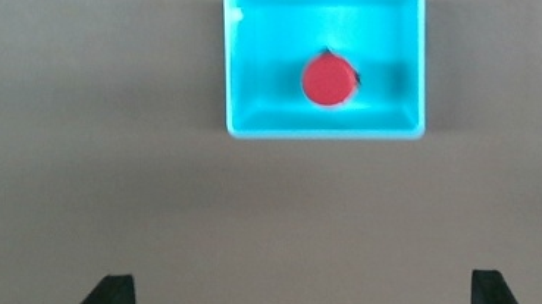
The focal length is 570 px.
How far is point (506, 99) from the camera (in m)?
0.477
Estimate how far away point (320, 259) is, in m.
0.492
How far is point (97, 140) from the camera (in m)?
0.492
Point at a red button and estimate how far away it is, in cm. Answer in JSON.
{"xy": [326, 81], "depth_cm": 40.2}
